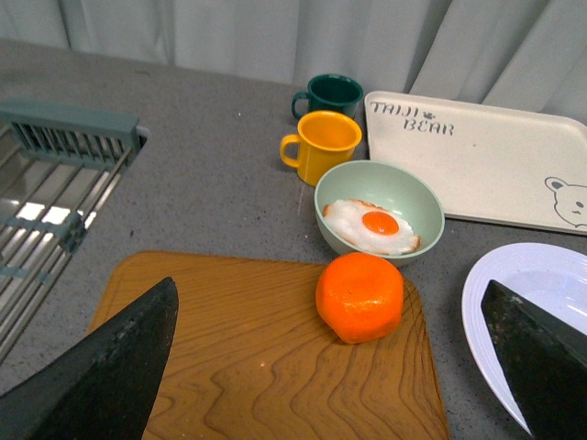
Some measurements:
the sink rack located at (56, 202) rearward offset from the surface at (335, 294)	193mm
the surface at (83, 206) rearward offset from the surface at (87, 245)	98mm
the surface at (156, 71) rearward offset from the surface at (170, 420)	361mm
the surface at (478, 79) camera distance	589mm
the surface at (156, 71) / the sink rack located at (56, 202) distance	286mm
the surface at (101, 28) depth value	604mm
